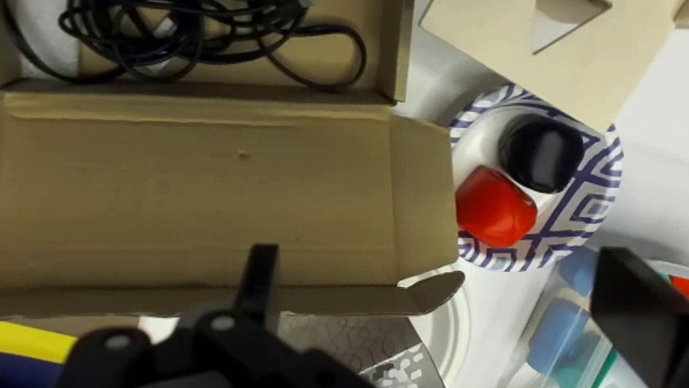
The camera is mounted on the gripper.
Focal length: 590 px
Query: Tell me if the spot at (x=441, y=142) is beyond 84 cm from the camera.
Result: no
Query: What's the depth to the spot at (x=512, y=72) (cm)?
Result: 31.5
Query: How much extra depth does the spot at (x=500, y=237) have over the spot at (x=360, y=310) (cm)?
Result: 10.9
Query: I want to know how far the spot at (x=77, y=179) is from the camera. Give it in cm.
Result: 35.1
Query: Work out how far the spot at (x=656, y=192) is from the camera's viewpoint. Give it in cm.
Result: 50.4
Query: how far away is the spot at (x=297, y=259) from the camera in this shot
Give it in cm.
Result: 36.2
